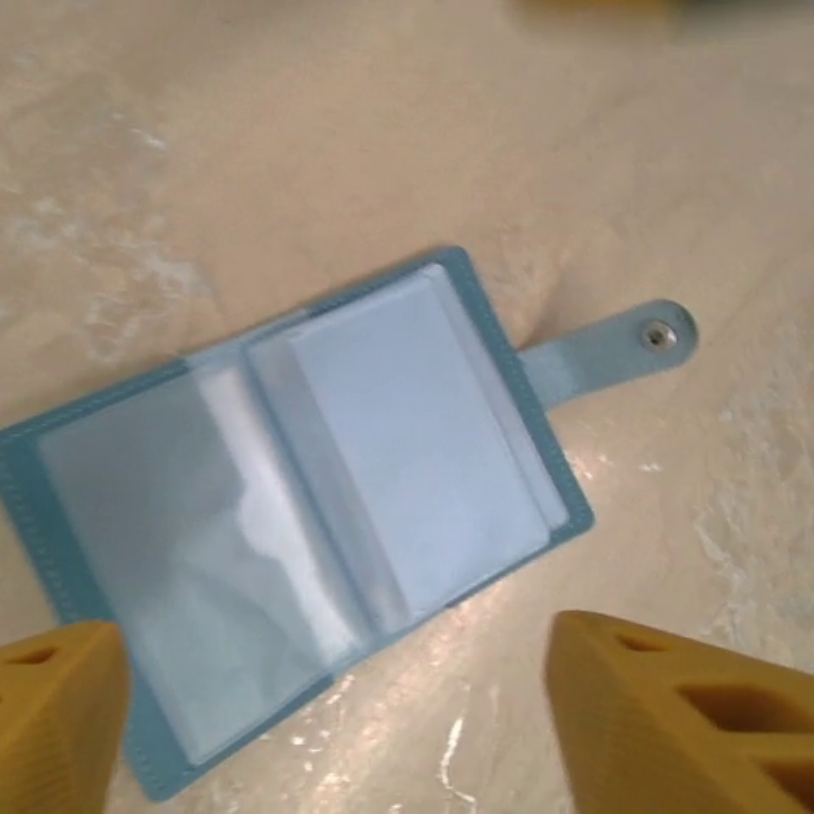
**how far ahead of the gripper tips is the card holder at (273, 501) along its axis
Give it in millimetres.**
91 millimetres

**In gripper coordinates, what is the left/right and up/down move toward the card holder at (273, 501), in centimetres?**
1.6 centimetres left; 3.8 centimetres down

